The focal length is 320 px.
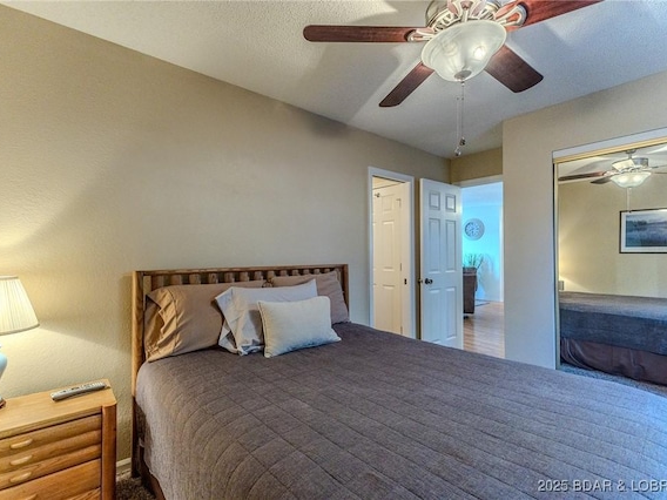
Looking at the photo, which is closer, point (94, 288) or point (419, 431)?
point (419, 431)

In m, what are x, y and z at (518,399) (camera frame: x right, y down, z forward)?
(0.74, 0.60, 1.27)

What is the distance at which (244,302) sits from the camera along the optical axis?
78.3 inches

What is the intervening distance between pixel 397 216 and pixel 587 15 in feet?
8.02

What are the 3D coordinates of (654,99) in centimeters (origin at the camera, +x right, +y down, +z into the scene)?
(242, -114, 242)

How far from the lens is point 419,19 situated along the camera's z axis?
70.3 inches

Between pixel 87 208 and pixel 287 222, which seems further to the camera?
pixel 287 222

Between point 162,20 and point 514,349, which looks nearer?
point 162,20

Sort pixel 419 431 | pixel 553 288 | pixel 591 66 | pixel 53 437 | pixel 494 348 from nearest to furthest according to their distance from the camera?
pixel 419 431
pixel 53 437
pixel 591 66
pixel 553 288
pixel 494 348

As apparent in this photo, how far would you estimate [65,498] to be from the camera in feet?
4.57

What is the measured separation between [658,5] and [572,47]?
1.30 ft

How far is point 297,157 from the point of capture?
2.87 metres

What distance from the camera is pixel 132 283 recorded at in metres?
1.99

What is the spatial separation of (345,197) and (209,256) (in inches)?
59.1

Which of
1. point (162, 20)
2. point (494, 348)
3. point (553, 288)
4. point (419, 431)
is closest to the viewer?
point (419, 431)

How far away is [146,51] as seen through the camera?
2051 mm

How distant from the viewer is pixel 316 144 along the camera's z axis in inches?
118

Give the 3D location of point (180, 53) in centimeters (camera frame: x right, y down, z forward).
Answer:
(-101, -129, 207)

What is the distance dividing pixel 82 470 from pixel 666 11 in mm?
3768

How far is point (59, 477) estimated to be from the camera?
138cm

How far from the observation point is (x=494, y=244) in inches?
331

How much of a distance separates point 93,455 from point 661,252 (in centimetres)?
406

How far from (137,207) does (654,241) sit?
3961 mm
